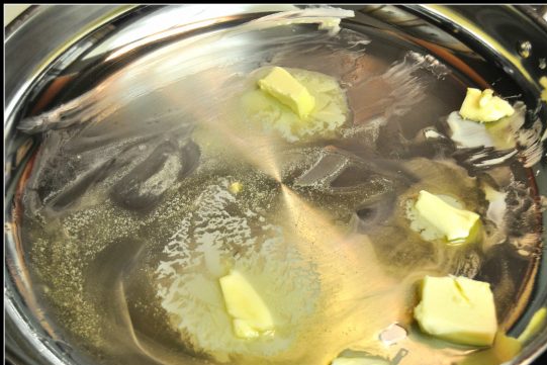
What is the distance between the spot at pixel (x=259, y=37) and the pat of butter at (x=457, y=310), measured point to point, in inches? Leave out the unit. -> 8.5
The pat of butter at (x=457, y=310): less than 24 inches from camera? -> yes
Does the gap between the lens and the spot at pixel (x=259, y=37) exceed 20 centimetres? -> yes
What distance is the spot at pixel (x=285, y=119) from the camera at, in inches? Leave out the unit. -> 21.0
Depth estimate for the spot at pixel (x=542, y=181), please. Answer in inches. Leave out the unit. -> 19.8
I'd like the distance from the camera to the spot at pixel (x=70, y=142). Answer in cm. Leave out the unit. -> 52.7
